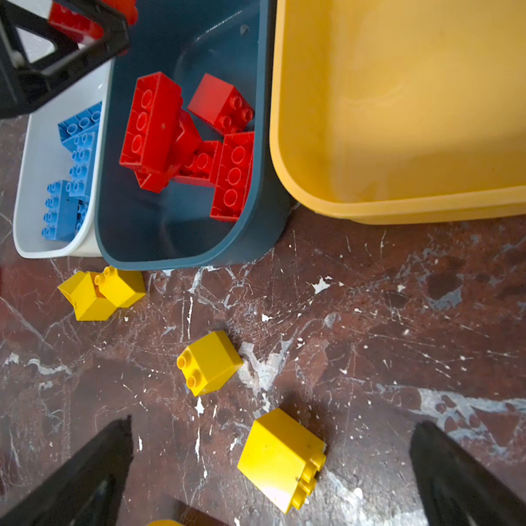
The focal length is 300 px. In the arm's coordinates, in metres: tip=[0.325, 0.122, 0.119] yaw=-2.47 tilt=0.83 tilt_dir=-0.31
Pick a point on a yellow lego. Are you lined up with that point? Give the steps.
Yellow lego: at (282, 459)
Spot straight below the gripper: (359, 382)
Gap right in the image ≈ -0.039 m
Gap up in the image ≈ -0.039 m
Image right, in the arm's axes = (cos(yaw), sin(yaw)) = (cos(-2.47), sin(-2.47)) = (-0.783, -0.622)
Image up, in the arm's axes = (-sin(yaw), cos(yaw)) = (0.622, -0.783)
Move = gap right × image right + gap up × image up = -0.039 × (-0.783, -0.622) + (-0.039) × (0.622, -0.783) = (0.006, 0.055) m
Goal = tip + move = (0.325, 0.122) + (0.006, 0.055) = (0.331, 0.177) m
Length of the move = √(0.006² + 0.055²) = 0.055 m
Lined up (within 0.02 m)? 0.055 ≥ 0.02, so no
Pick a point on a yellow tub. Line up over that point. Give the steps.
Yellow tub: at (451, 110)
Spot straight below the gripper: (359, 382)
Gap right in the image ≈ 0.065 m
Gap up in the image ≈ 0.151 m
Image right, in the arm's axes = (cos(yaw), sin(yaw)) = (cos(-2.47), sin(-2.47)) = (-0.783, -0.622)
Image up, in the arm's axes = (-sin(yaw), cos(yaw)) = (0.622, -0.783)
Move = gap right × image right + gap up × image up = 0.065 × (-0.783, -0.622) + 0.151 × (0.622, -0.783) = (0.043, -0.159) m
Goal = tip + move = (0.325, 0.122) + (0.043, -0.159) = (0.368, -0.037) m
Length of the move = √(0.043² + (-0.159)²) = 0.165 m
Lined up before moving (within 0.02 m)? 0.165 ≥ 0.02, so no
